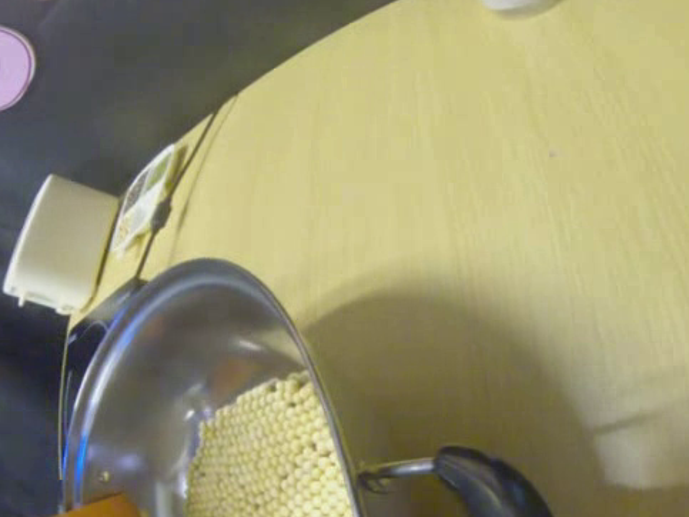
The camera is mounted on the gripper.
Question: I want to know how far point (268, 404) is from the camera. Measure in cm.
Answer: 22.4 centimeters.

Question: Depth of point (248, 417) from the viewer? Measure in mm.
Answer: 231 millimeters.

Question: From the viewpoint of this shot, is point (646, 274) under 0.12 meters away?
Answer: No.

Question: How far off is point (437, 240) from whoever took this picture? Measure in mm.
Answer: 269 millimeters.

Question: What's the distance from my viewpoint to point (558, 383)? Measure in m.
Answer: 0.187 meters.

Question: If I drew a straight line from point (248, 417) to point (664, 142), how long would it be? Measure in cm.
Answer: 28.2 centimeters.

